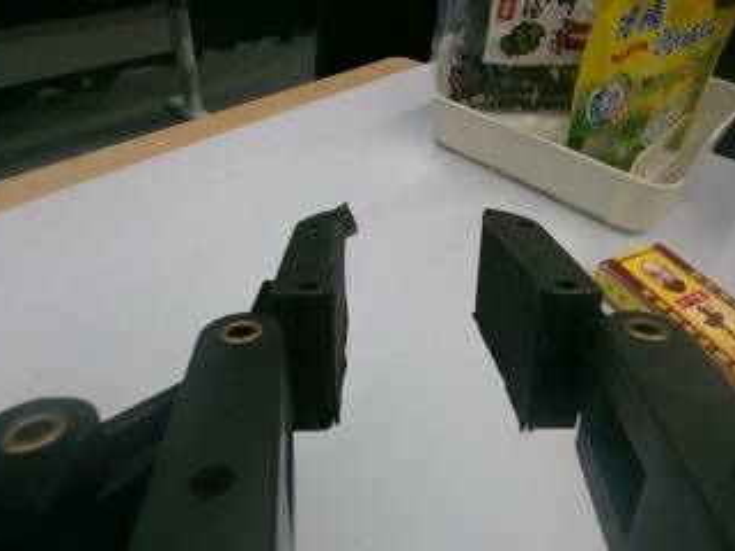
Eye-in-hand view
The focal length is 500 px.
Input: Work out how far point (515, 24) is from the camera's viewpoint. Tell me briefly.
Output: From the lens, point (515, 24) is about 406 millimetres away.
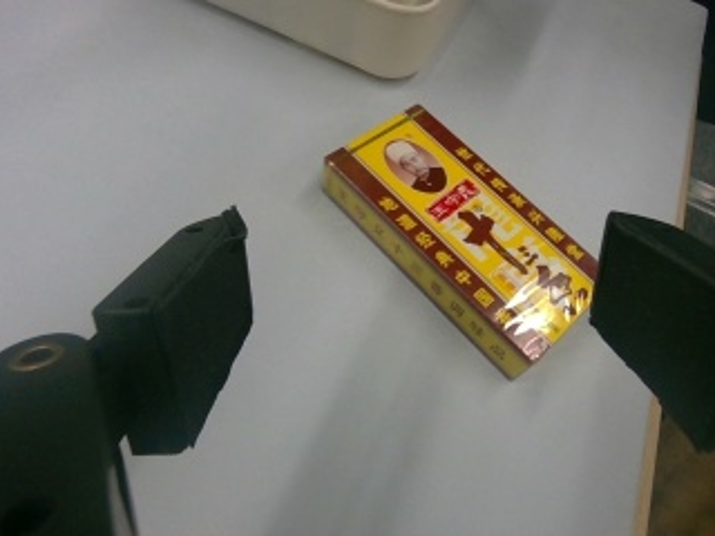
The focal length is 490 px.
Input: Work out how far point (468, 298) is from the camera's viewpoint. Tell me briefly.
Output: From the lens, point (468, 298) is about 182 millimetres away.
